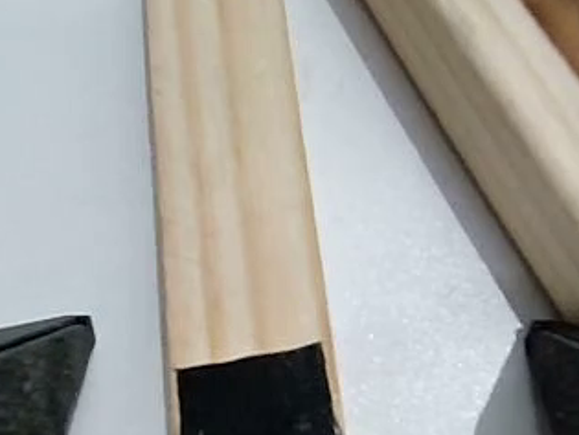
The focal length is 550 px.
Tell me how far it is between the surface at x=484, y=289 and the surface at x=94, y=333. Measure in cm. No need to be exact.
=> About 7 cm, straight-line.
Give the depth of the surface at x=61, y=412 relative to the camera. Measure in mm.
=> 79 mm.
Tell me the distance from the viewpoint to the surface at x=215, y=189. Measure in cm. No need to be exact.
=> 10 cm, roughly.
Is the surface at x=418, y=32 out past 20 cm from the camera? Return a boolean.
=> false
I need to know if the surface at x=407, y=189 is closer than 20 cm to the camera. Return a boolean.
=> true
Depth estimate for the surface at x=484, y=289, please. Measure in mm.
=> The camera is 103 mm from the surface at x=484, y=289.
